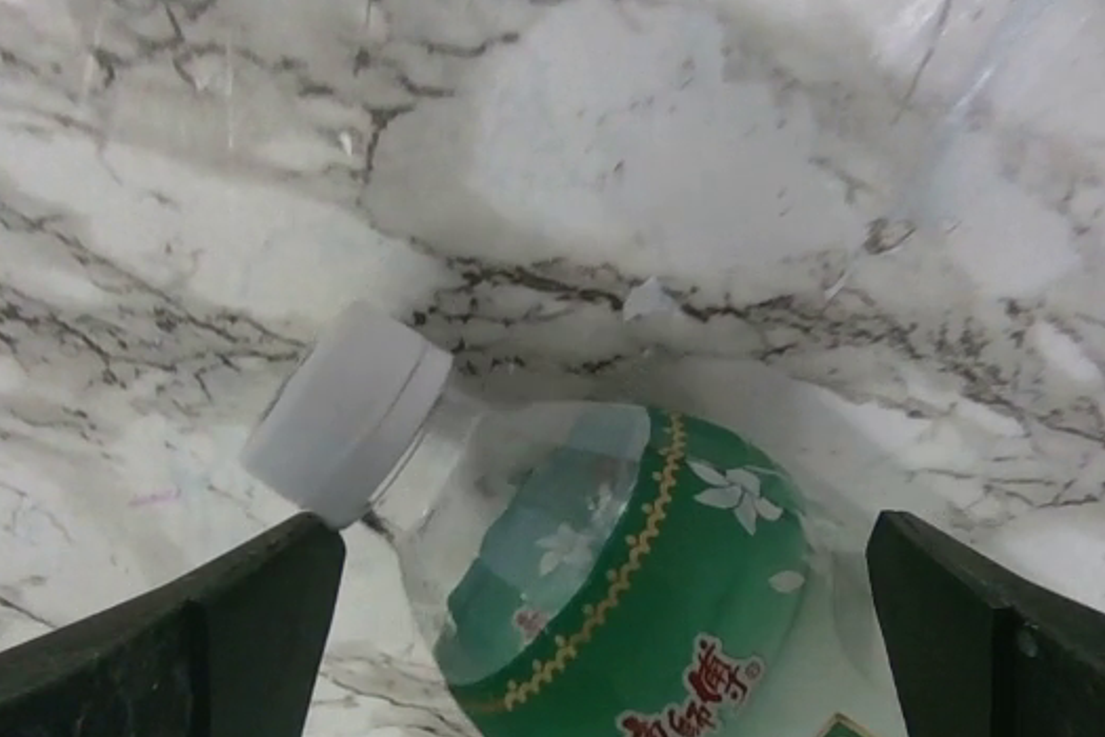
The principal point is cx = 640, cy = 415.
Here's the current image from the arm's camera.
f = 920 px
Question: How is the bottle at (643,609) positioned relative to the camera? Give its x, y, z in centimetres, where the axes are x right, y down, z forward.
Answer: (0.0, 2.5, 11.9)

